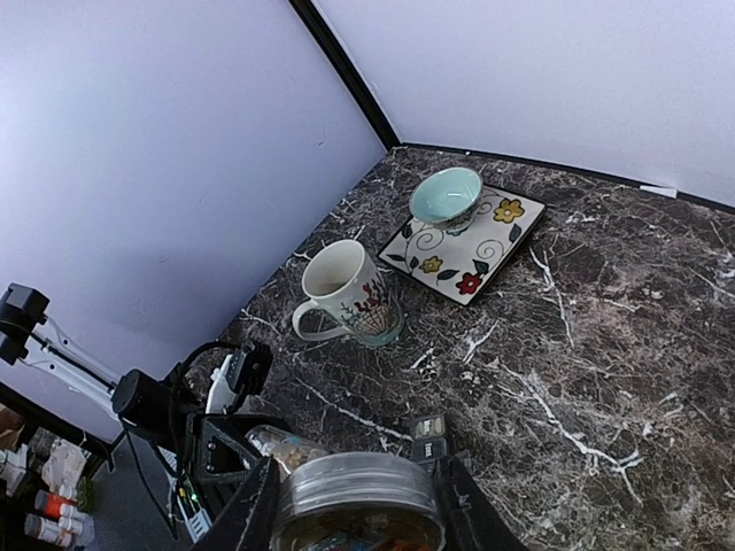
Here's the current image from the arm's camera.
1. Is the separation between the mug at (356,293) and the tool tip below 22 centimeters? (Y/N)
N.
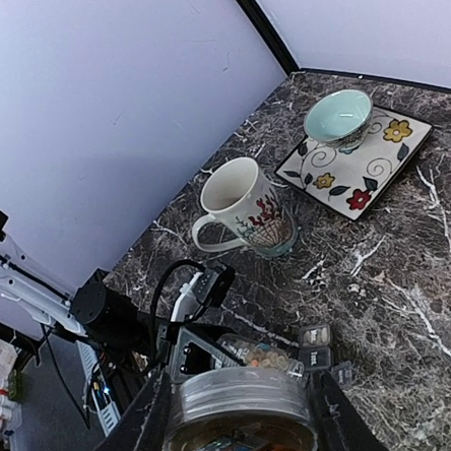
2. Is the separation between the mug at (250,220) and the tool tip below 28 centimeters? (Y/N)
N.
